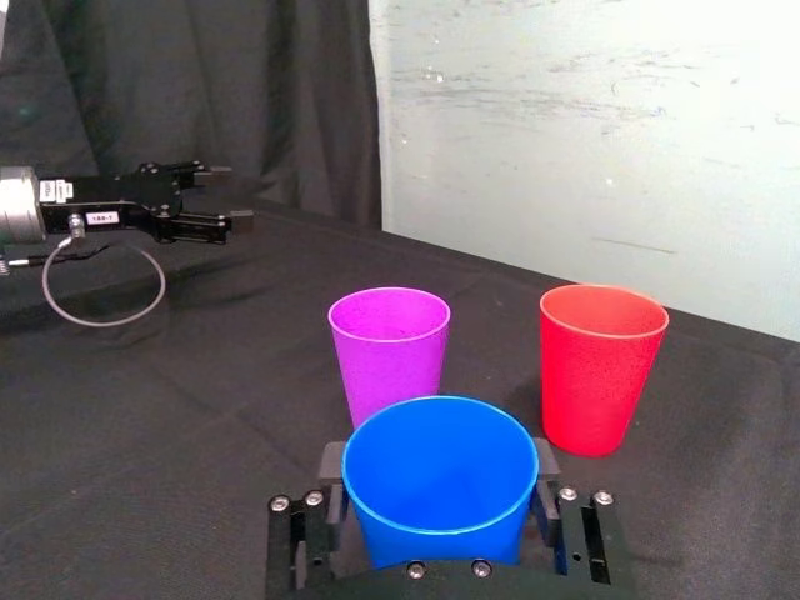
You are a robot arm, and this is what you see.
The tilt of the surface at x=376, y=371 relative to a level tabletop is 81°.
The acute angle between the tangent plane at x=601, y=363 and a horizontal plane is 82°.
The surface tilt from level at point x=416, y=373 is 82°.
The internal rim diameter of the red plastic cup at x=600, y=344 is 6.1 centimeters.
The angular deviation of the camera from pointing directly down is 65°.
